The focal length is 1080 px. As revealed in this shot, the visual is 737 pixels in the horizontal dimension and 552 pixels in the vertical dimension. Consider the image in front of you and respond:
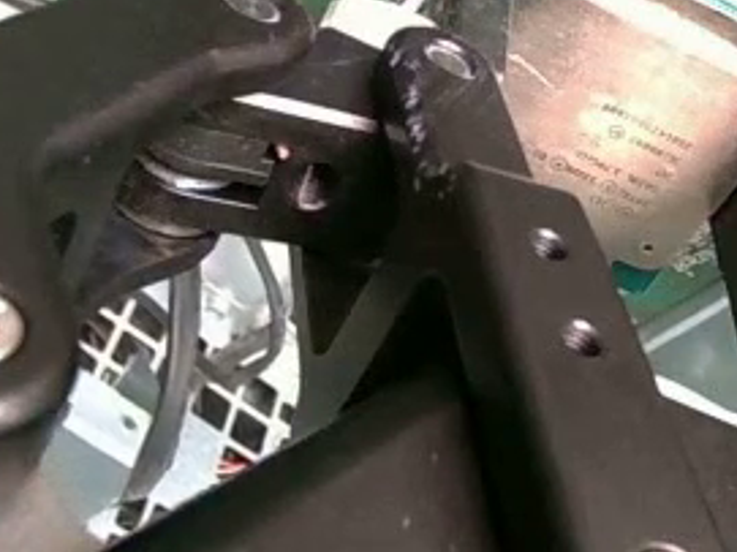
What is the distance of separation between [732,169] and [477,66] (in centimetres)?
5.0

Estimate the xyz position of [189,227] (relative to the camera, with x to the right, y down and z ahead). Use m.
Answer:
(-0.018, -0.005, 0.113)

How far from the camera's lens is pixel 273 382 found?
0.34 meters

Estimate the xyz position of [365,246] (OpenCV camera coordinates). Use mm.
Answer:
(0, -3, 117)

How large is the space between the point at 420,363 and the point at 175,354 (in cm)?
14.0

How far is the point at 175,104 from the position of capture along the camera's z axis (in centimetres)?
9.6

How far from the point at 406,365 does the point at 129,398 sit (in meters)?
0.15

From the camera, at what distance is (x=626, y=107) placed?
0.14 metres

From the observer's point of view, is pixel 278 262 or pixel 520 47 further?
pixel 278 262

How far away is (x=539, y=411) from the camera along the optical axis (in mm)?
74

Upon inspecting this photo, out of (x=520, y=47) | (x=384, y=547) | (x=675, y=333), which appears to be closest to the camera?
(x=384, y=547)

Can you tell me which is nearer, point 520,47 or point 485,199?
point 485,199

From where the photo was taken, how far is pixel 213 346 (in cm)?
32.4

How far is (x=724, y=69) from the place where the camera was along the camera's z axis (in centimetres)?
13.4

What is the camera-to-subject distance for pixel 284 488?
0.233ft

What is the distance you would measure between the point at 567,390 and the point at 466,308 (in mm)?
13

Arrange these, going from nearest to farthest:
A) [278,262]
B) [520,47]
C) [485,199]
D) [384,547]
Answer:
[384,547], [485,199], [520,47], [278,262]

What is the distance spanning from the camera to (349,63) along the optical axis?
118 millimetres

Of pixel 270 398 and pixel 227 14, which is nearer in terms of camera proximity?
pixel 227 14

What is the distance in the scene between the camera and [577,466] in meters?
0.07

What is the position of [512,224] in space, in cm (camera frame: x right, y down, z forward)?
(1.2, -0.4, 8.9)

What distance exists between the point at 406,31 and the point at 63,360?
6.2 cm
